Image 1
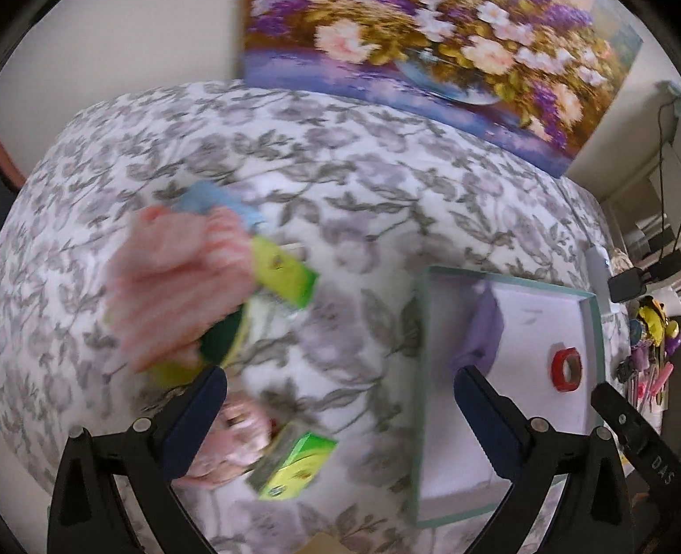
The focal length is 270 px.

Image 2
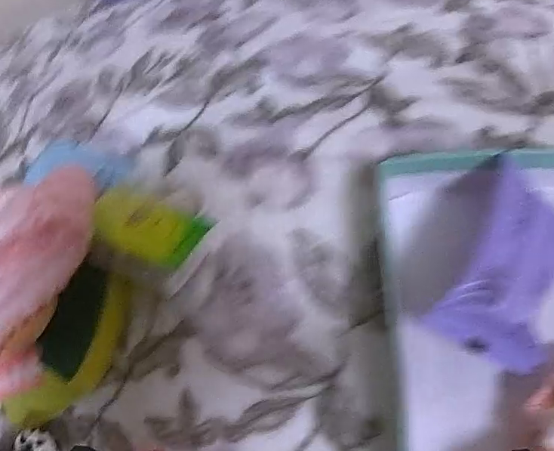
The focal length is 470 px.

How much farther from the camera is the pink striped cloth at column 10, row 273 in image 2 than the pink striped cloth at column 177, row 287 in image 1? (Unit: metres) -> 0.048 metres
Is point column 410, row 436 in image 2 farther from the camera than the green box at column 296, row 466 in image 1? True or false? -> True
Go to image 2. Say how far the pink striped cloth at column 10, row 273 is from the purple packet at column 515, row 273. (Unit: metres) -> 0.232 metres
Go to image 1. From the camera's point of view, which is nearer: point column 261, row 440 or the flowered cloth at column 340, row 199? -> Point column 261, row 440
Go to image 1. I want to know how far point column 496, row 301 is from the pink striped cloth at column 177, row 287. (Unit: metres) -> 0.258 metres
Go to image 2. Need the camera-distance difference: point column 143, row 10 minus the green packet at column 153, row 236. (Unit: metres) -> 0.195 metres
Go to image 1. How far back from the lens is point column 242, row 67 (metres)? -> 0.357 metres
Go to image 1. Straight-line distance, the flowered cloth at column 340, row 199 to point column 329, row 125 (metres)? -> 0.128 metres
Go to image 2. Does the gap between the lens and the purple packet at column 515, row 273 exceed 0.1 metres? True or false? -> True
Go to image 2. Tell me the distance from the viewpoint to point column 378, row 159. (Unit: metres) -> 0.261 metres
